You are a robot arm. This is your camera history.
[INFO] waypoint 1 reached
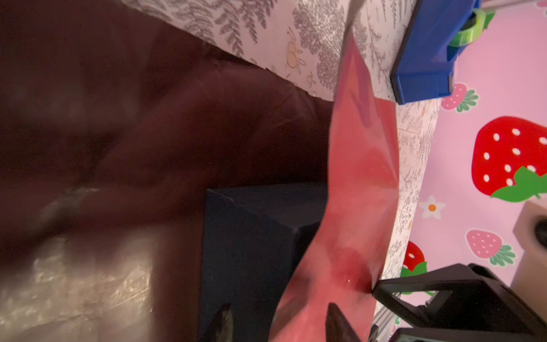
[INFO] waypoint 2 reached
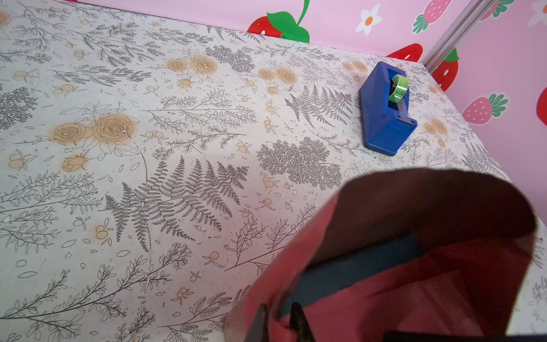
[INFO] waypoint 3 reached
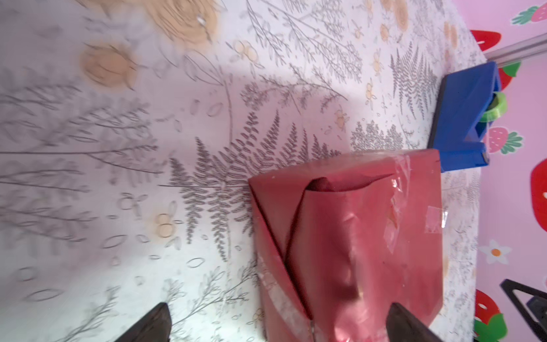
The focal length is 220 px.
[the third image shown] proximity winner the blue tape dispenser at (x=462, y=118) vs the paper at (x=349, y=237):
The paper.
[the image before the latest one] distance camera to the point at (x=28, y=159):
23 centimetres.
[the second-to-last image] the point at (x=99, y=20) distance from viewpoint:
37 centimetres.
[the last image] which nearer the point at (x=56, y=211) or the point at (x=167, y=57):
The point at (x=56, y=211).
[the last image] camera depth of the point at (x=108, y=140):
12 centimetres.
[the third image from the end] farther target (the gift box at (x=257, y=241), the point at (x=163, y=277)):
The point at (x=163, y=277).
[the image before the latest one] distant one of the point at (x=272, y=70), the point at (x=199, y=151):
The point at (x=272, y=70).
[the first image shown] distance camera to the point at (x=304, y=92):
19 centimetres.
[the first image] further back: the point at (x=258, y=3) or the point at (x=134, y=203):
The point at (x=258, y=3).
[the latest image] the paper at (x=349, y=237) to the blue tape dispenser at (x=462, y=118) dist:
36 centimetres.
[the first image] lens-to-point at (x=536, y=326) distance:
13 centimetres.
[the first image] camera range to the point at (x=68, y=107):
9 centimetres.
